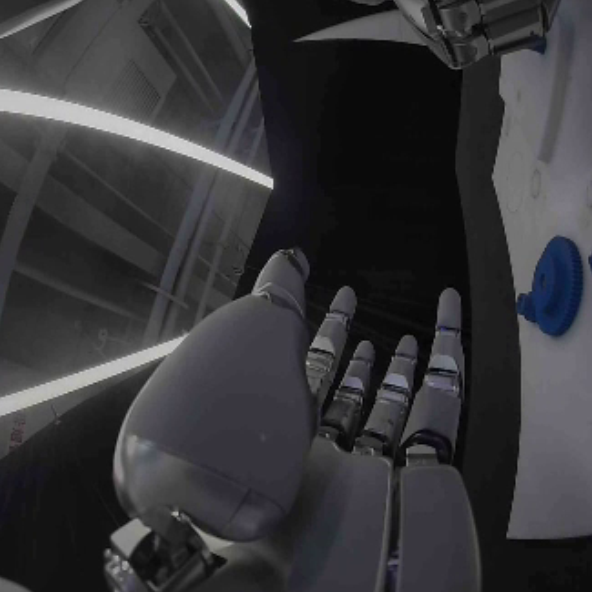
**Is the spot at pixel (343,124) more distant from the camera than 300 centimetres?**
no

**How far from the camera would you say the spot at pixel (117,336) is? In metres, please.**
2.075 metres

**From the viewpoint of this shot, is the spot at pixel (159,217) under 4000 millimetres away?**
yes

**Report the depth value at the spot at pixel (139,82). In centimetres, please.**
170.3 centimetres

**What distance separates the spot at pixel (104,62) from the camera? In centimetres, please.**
134.7 centimetres

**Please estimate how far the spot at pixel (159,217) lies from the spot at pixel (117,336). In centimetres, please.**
112.4 centimetres

